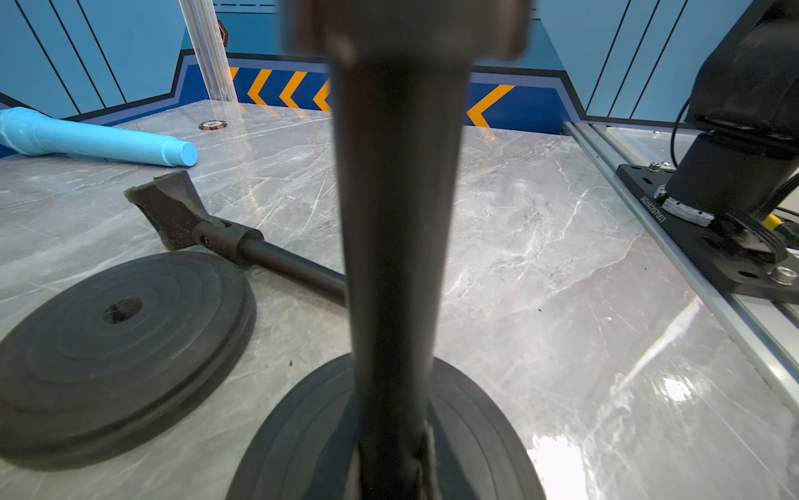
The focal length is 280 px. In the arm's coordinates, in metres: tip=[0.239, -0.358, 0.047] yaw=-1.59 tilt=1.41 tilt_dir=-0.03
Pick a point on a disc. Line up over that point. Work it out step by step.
Disc: pixel (126, 349)
Where the gripper would land: (389, 452)
Offset right in the image ≈ -0.120 m
Offset up in the image ≈ 0.030 m
Image right, in the arm's axes = (cos(yaw), sin(yaw)) = (cos(-1.59), sin(-1.59)) = (-0.019, -1.000)
Image up, in the arm's axes = (-sin(yaw), cos(yaw)) = (1.000, -0.019)
Move = offset right * image right + offset up * image up = -0.120 * (-0.019, -1.000) + 0.030 * (1.000, -0.019) = (0.032, 0.119) m
New position = tip + move = (0.239, -0.358) + (0.032, 0.119) = (0.271, -0.239) m
Distance to move = sqrt(0.032^2 + 0.119^2) = 0.123 m
Lined up before moving (within 0.02 m)? 0.123 >= 0.02, so no
